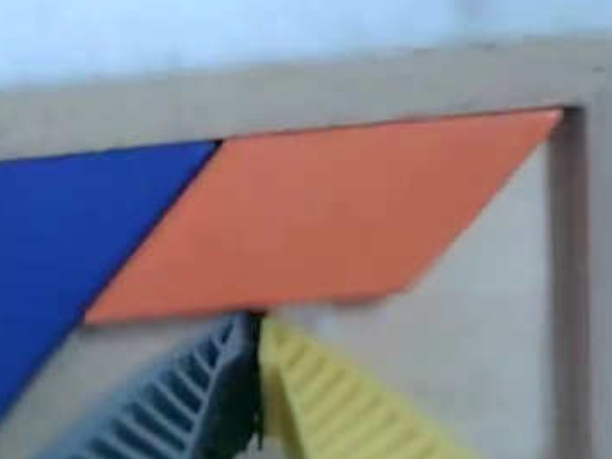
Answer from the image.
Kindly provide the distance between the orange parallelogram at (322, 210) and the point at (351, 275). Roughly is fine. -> 1 cm
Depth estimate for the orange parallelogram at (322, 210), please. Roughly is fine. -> Maybe 11 cm.
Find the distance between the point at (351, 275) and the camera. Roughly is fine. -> Approximately 11 cm.
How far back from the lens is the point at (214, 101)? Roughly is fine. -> I'd estimate 11 cm.
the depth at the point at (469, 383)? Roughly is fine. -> Depth: 13 cm.
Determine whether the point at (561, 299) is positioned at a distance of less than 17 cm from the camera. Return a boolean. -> True
